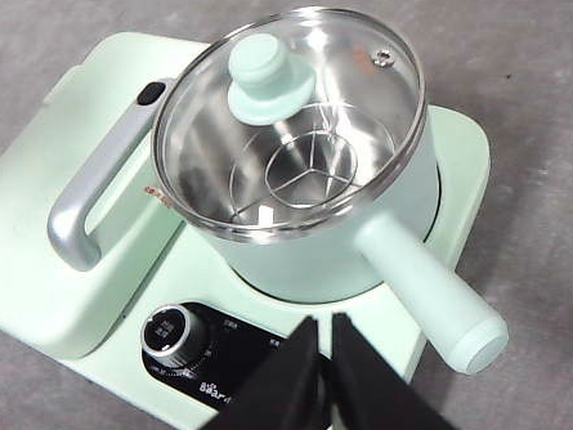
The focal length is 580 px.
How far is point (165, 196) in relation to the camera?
31.3cm

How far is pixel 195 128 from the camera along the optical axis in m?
0.354

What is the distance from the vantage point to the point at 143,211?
39.0 cm

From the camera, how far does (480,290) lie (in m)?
0.374

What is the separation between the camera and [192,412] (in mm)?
337

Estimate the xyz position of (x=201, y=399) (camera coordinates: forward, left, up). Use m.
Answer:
(0.338, 0.048, -0.105)

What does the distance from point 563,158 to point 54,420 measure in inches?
15.94

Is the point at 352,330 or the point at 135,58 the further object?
the point at 135,58

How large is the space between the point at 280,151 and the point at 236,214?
0.046 meters

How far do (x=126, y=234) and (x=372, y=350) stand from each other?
302 mm

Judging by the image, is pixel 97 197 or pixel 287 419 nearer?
pixel 287 419

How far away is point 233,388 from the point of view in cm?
33.5

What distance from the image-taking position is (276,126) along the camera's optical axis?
0.346 metres

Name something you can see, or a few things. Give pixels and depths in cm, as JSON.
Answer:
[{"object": "steamer", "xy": [325, 242], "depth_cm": 28.6}]

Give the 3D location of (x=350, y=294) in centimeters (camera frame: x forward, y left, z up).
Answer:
(33.8, -3.8, -4.6)

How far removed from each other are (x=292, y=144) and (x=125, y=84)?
186 millimetres

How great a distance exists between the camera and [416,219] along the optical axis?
1.018ft

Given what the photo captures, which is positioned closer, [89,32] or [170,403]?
[170,403]
